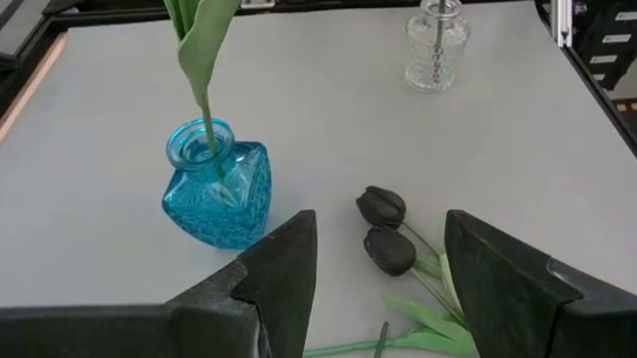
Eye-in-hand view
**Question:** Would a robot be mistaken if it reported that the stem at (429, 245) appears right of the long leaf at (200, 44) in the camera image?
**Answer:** no

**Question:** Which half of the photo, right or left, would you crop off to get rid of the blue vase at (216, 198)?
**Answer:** left

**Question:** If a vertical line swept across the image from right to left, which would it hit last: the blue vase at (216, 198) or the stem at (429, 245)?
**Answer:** the blue vase

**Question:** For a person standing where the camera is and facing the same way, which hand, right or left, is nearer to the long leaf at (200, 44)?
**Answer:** left

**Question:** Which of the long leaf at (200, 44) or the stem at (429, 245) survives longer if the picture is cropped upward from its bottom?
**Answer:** the long leaf

